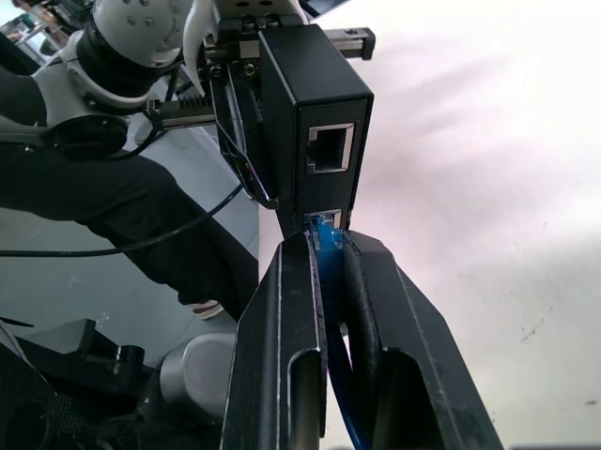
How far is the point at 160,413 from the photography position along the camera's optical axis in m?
0.349

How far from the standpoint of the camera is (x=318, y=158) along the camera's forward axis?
94mm

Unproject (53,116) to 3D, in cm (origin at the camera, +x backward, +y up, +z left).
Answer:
(-25.2, 7.4, 16.6)

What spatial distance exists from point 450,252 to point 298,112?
0.522 feet

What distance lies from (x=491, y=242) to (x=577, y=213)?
4.3 centimetres

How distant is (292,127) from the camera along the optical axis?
0.277 feet

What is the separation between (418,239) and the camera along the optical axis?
221 millimetres

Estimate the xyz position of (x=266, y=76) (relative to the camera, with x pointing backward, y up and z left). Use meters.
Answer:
(-0.101, 0.041, 0.008)

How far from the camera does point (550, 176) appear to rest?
0.673 ft

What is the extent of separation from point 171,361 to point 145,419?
0.194ft

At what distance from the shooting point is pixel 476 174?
0.747 feet

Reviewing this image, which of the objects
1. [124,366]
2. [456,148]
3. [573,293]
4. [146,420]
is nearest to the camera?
[573,293]

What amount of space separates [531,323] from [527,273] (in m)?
0.026

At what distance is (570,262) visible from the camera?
0.580 feet

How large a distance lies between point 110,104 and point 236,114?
0.591 ft

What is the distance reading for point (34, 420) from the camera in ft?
0.657

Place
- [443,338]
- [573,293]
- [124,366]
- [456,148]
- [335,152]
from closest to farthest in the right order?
[443,338] < [335,152] < [573,293] < [456,148] < [124,366]

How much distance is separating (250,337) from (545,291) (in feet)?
0.555

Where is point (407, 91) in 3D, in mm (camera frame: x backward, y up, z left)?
(-303, 110, -92)

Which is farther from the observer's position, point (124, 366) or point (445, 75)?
point (124, 366)

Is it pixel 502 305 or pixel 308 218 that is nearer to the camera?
pixel 308 218

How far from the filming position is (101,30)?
21.5cm

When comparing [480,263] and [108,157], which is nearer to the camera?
[480,263]
